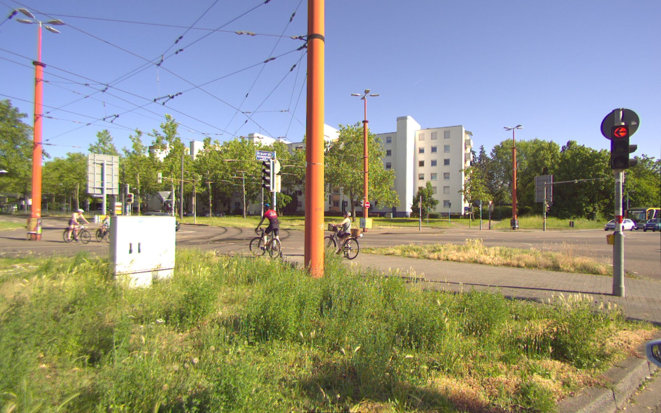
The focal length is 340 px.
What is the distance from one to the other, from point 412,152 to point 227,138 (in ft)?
126

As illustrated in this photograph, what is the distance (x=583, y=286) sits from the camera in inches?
276

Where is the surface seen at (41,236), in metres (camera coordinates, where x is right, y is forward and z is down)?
(-17.86, 20.79, 1.62)

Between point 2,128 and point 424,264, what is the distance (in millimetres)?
72930

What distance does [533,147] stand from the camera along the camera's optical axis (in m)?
78.9

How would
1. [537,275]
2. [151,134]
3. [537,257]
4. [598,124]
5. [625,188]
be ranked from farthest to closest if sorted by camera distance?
1. [625,188]
2. [151,134]
3. [537,257]
4. [537,275]
5. [598,124]

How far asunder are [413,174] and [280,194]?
29.4 metres

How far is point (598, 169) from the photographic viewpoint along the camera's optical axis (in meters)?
54.5

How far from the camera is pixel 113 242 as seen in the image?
6.42 m

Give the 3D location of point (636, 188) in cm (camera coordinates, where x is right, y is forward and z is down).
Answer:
(5395, 6028, -357)

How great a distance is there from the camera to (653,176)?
76.5 m

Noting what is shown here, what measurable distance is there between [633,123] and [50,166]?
3509 inches

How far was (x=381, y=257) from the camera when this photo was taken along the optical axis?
11551 mm

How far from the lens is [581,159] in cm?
5785

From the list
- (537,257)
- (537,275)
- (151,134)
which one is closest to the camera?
(537,275)

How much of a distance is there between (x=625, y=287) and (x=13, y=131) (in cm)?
7817

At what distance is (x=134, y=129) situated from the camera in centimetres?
5072

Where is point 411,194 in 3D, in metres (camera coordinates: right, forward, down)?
(14.12, 61.09, -2.58)

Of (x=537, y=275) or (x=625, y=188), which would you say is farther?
(x=625, y=188)

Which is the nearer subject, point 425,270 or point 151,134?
point 425,270

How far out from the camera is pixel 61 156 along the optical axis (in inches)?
2390

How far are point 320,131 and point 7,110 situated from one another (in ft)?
235

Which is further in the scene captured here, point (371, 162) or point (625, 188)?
point (625, 188)
